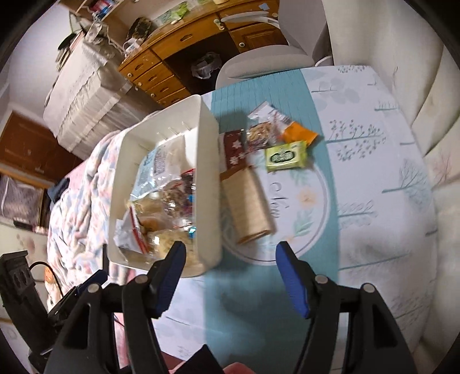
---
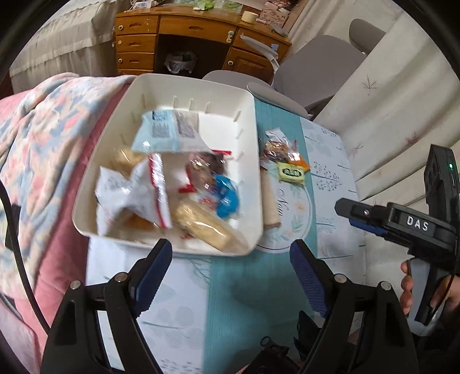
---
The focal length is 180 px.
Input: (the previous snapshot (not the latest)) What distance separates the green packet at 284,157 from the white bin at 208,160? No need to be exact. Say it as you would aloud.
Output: One hundred twenty-two millimetres.
